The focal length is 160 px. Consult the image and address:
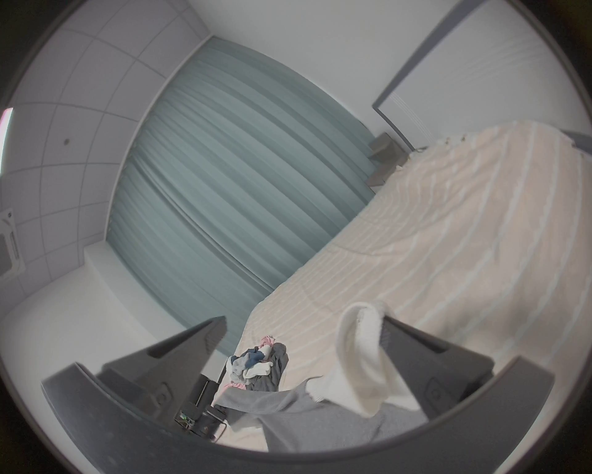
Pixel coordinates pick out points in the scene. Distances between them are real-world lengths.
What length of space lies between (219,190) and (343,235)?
45.84 inches

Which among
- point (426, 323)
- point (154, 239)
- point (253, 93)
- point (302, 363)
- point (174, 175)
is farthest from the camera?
point (154, 239)

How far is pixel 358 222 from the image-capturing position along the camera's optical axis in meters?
0.97

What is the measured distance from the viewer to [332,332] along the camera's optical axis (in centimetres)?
48.4

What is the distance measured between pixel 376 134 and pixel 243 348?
1991 millimetres

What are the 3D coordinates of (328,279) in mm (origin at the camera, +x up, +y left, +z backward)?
(-210, -169, -780)

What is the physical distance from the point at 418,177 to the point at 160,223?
2.27m

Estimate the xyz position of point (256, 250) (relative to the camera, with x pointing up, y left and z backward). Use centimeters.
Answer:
(-11.9, 36.6, -149.5)

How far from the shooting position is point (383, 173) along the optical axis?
1.09m

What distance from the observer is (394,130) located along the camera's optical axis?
0.90 metres

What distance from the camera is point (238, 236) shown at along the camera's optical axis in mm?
1469

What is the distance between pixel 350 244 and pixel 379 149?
2.823 feet

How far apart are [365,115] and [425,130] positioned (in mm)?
565

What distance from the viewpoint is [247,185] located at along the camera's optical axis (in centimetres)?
134.2

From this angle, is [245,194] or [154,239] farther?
[154,239]

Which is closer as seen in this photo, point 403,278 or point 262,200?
point 403,278

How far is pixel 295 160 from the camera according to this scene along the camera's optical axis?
126.9 centimetres

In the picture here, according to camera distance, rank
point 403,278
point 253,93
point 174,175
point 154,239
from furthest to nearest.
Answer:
point 154,239 → point 174,175 → point 253,93 → point 403,278

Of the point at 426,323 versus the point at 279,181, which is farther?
the point at 279,181

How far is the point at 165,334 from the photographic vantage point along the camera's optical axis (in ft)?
5.32

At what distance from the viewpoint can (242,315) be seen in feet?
5.70

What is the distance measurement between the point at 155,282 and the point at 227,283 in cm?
120.4

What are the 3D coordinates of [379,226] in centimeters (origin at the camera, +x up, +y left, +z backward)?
(5.7, -40.5, -71.2)
